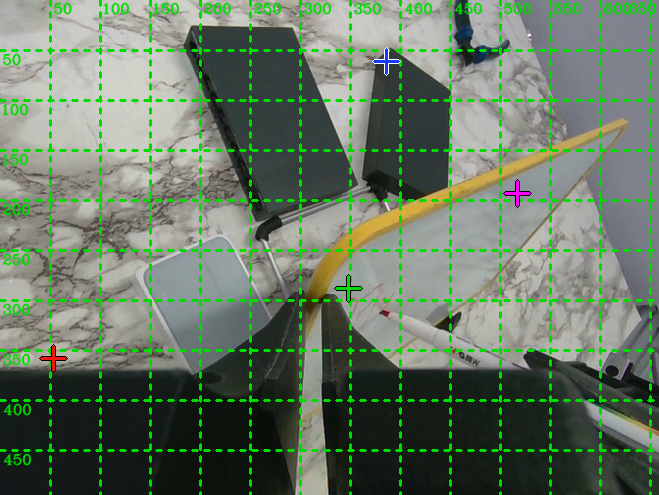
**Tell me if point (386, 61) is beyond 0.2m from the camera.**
Yes.

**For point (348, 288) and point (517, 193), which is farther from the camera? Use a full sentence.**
In this photo, of point (348, 288) and point (517, 193), the more distant one is point (517, 193).

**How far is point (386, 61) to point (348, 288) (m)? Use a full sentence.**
Point (348, 288) lies at a distance from point (386, 61) of about 0.359m.

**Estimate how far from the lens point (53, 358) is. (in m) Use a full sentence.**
The range from the camera to point (53, 358) is 0.238m.

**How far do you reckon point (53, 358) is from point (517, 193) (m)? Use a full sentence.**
From point (53, 358) to point (517, 193) it is 0.290m.

